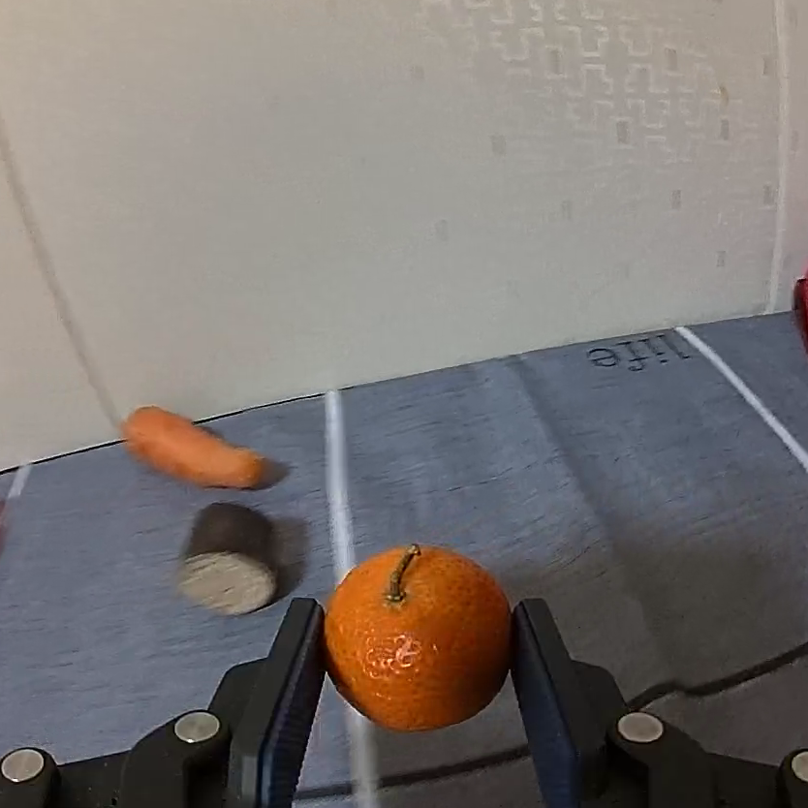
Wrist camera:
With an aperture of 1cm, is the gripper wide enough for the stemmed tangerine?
No

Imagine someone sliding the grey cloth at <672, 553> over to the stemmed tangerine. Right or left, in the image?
Left

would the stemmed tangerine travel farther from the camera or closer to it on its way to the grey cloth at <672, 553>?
Farther

